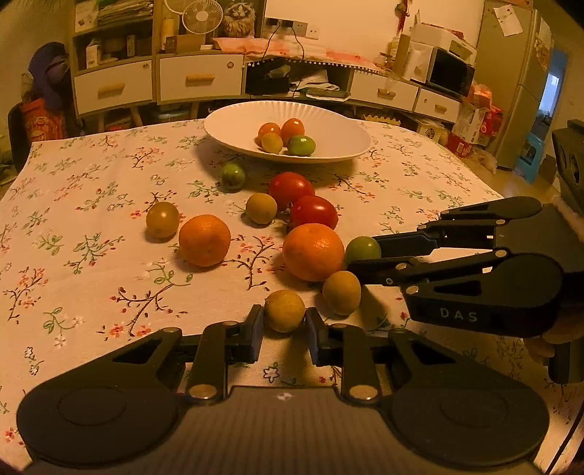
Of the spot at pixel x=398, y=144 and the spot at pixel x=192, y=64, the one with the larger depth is the spot at pixel x=192, y=64.
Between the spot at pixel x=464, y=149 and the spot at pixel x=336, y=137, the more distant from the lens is the spot at pixel x=464, y=149.
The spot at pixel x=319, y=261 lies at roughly 17.4 centimetres from the camera.
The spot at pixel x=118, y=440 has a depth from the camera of 3.8 centimetres.
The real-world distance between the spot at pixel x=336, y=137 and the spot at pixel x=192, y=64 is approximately 93.1 centimetres.
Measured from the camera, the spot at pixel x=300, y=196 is 22.8 centimetres away.
